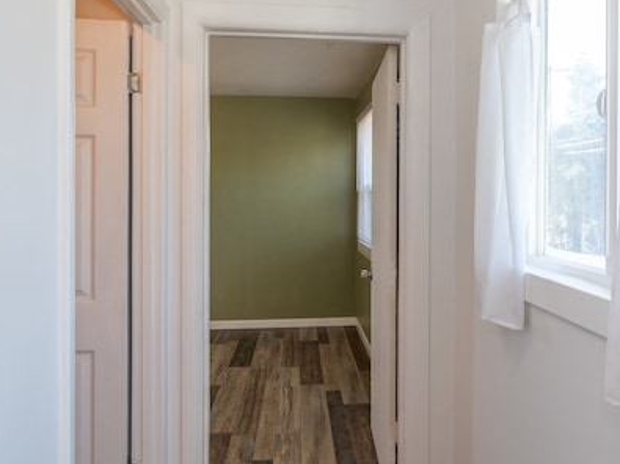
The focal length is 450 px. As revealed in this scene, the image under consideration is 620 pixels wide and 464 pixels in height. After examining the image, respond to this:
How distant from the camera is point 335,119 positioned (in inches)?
182

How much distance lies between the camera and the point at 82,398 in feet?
5.82

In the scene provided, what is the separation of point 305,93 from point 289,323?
2351 mm

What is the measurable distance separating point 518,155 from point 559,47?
344 mm

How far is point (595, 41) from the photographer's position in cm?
105

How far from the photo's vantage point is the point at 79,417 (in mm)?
1777

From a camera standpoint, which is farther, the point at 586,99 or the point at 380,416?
the point at 380,416

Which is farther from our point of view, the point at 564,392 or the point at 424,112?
the point at 424,112

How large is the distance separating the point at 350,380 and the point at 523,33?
111 inches

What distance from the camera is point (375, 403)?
2.38m

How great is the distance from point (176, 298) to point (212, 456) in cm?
115

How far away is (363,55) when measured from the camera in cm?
317

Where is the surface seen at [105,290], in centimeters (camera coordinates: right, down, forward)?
(-73, 20, 174)

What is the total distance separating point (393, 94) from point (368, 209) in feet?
6.98

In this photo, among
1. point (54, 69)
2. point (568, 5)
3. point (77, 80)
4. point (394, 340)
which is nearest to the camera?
point (54, 69)

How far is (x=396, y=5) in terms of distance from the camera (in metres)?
1.76

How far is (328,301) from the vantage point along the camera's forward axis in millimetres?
4760

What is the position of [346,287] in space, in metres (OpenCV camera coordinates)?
(0.40, 0.57, 4.75)

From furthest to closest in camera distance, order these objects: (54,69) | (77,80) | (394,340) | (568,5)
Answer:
(394,340) → (77,80) → (568,5) → (54,69)

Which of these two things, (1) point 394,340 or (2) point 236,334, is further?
(2) point 236,334

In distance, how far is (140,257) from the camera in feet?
5.71

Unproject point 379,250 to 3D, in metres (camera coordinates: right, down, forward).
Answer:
(0.35, 0.08, 2.24)

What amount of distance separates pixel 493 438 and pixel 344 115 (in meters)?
3.65
